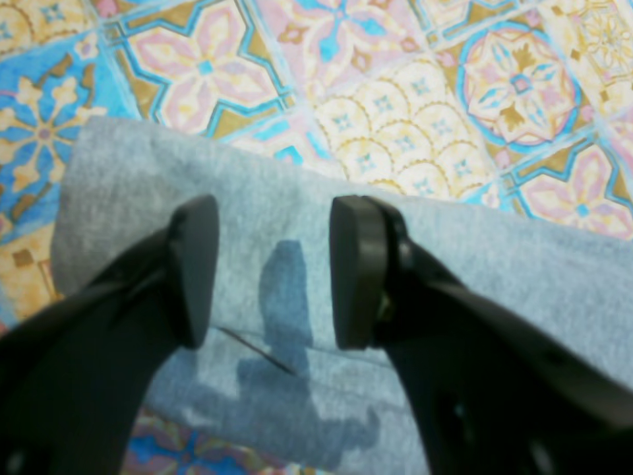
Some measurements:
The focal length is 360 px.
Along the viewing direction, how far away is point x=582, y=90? roughly 25.2 centimetres
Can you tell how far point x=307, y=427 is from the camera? roughly 17.7 centimetres
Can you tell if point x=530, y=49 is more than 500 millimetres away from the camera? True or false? false
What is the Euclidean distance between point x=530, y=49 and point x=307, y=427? roughly 27.1 centimetres
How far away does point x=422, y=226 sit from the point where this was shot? roughly 20.3 centimetres
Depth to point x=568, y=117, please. roughly 24.6 centimetres
